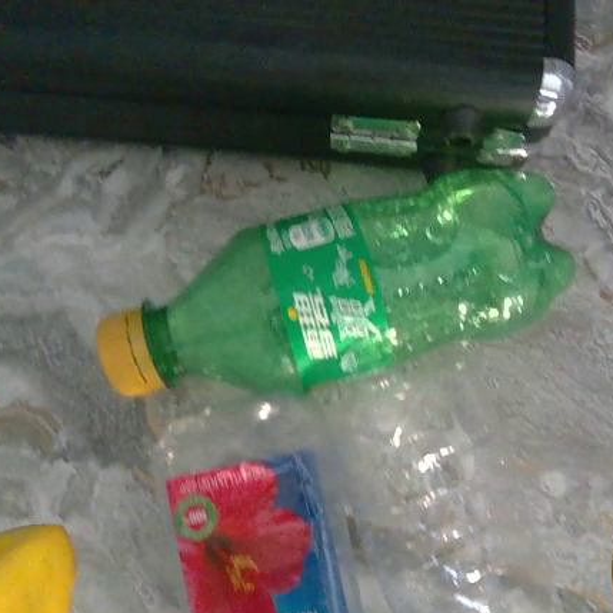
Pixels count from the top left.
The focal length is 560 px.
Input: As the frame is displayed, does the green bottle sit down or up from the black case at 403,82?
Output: down
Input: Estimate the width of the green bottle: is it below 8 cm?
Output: yes
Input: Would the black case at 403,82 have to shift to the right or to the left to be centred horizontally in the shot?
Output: left
